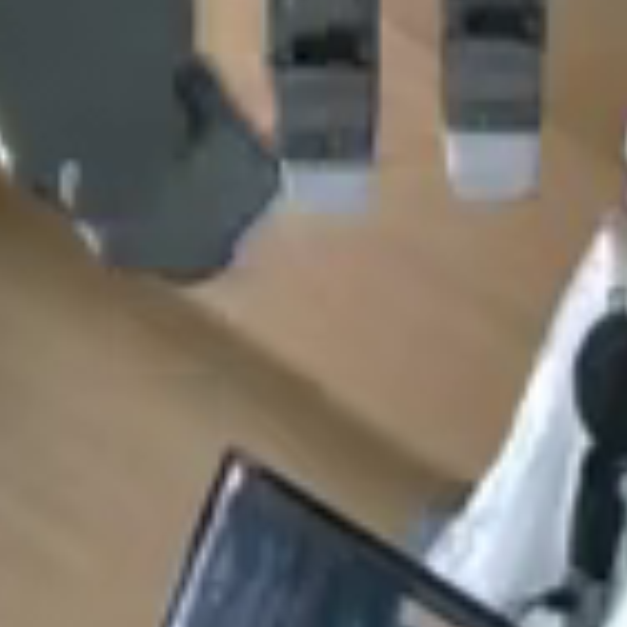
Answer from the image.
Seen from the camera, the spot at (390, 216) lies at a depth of 257 cm.
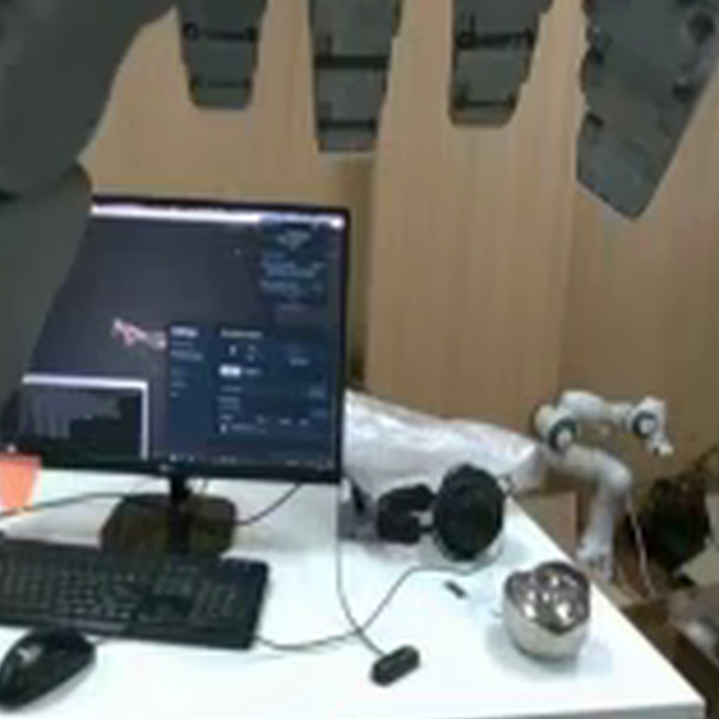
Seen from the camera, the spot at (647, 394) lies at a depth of 318 cm.
